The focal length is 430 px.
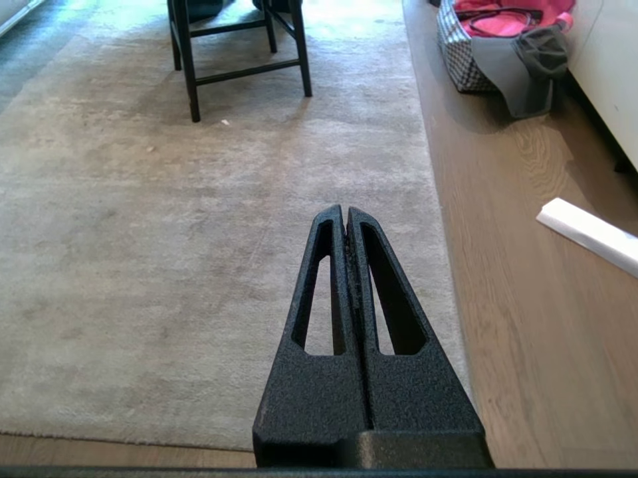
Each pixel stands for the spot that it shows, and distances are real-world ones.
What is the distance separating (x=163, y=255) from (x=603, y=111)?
4.073 ft

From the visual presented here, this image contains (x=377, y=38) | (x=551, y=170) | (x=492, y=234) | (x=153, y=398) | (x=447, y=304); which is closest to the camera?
(x=153, y=398)

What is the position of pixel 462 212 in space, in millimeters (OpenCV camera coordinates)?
(367, -69, 1125)

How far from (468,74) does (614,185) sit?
0.576m

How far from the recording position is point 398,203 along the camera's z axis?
114.3cm

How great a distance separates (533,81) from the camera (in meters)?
1.305

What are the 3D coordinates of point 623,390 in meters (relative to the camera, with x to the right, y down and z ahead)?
(0.572, 0.284, 0.816)

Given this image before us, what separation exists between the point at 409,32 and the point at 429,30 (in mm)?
95

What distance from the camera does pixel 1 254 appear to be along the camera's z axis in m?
1.023

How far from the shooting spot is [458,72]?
151.2cm

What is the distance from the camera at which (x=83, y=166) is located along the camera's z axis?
1.245 m

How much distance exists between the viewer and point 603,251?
102.4 cm

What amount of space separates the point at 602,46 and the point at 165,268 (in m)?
1.327

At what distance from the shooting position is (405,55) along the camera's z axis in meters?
1.688

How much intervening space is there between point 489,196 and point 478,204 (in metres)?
0.047

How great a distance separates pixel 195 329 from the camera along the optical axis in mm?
895

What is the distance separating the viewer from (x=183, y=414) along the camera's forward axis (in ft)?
2.558

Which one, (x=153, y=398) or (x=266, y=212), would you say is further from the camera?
(x=266, y=212)

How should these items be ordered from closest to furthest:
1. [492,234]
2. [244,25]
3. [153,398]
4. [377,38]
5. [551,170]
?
[153,398] → [492,234] → [551,170] → [244,25] → [377,38]

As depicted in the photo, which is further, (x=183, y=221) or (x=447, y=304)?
(x=183, y=221)

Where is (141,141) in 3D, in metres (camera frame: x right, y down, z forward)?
(-0.546, -0.299, 1.318)

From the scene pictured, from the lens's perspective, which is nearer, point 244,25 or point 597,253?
point 597,253

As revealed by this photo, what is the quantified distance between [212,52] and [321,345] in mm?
1336
